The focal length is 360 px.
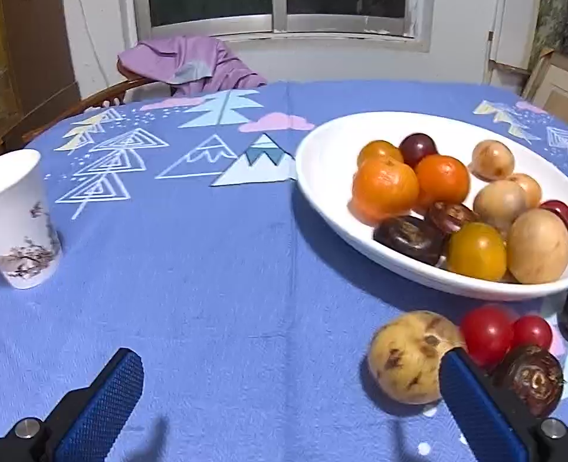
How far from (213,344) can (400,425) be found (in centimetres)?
10.3

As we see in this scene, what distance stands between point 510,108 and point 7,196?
0.645 m

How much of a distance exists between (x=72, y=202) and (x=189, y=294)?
0.605 feet

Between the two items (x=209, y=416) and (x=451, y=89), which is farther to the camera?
(x=451, y=89)

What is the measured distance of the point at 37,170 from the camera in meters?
0.197

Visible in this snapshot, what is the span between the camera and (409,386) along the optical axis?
0.429 ft

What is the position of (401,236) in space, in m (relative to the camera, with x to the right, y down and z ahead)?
(0.065, 0.003, 0.192)

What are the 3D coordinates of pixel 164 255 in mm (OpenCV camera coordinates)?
(-82, 16, 240)

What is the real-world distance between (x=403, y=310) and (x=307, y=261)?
6.9cm

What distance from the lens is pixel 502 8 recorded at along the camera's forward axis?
42.29 inches

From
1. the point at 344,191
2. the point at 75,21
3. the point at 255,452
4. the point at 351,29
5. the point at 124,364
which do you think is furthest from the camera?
the point at 351,29

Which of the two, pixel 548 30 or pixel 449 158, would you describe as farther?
pixel 548 30

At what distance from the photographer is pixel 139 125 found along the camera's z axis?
0.441 m

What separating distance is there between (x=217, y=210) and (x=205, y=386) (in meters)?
0.149

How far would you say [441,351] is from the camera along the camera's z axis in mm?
135

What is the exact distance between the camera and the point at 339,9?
1.241 m

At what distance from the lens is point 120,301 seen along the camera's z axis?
0.676 ft

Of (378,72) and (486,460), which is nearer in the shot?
(486,460)

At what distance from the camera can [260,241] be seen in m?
0.249

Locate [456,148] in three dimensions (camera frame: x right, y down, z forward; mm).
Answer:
(175, -86, 336)

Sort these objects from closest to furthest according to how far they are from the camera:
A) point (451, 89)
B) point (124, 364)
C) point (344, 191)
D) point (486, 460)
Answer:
point (486, 460), point (124, 364), point (344, 191), point (451, 89)

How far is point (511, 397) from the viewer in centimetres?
7.2
